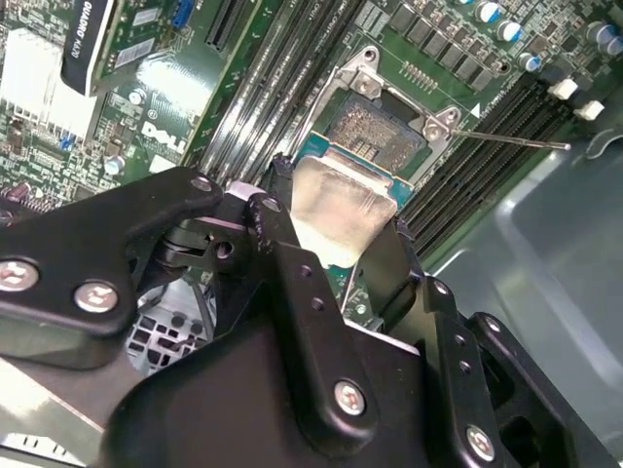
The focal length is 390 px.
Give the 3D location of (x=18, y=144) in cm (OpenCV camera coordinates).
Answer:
(-16.7, -5.0, 22.0)

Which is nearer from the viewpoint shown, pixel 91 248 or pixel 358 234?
pixel 91 248

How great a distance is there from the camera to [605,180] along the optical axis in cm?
18.8

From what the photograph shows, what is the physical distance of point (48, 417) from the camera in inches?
2.18

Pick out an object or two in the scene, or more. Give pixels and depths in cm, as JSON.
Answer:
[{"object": "thin metal rod", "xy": [511, 140], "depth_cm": 20.6}]

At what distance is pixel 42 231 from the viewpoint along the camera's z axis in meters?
0.066

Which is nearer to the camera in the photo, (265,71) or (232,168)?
(265,71)

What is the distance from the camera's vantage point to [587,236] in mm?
182

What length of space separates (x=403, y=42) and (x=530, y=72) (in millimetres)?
66

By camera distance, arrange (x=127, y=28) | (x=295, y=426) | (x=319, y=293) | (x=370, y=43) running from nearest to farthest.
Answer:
(x=295, y=426)
(x=319, y=293)
(x=127, y=28)
(x=370, y=43)

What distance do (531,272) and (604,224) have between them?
0.039 m

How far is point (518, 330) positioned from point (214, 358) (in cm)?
17.4

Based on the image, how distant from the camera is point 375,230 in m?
0.153

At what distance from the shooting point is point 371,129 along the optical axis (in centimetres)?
21.0

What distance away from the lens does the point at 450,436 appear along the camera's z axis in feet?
0.214

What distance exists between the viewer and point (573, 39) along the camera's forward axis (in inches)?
7.33

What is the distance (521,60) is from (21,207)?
299 mm

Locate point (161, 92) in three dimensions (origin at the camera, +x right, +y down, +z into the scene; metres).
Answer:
(-0.079, -0.074, 0.204)
